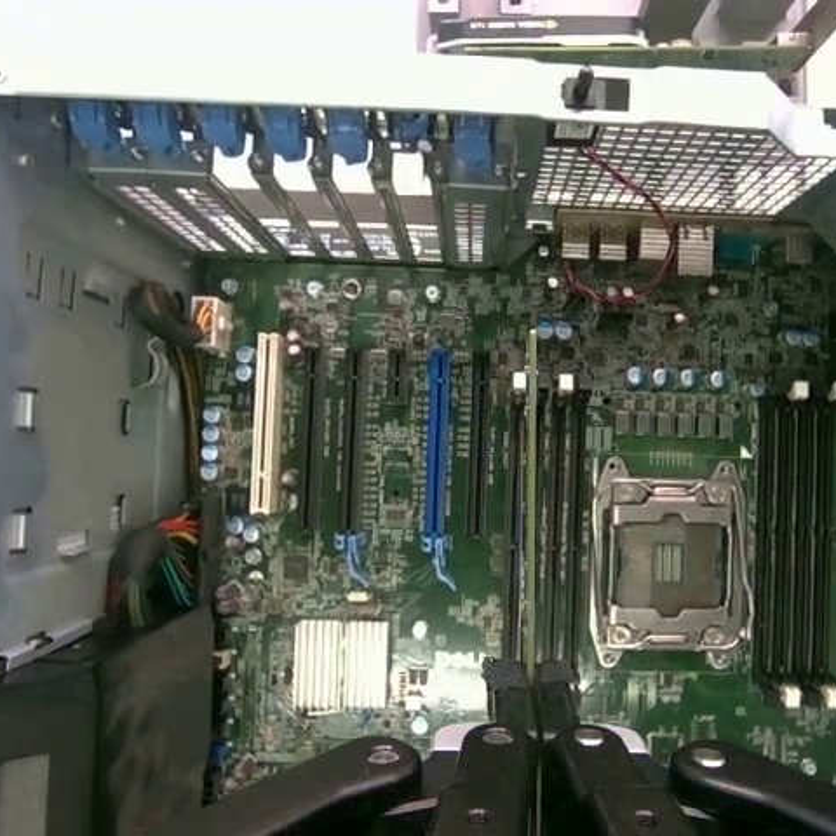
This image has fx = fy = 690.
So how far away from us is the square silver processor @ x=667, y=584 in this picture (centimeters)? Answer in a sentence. The distance from the camera to the square silver processor @ x=667, y=584 is 33.7cm.
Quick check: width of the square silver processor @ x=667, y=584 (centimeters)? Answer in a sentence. Width-wise, the square silver processor @ x=667, y=584 comes in at 7.6cm.
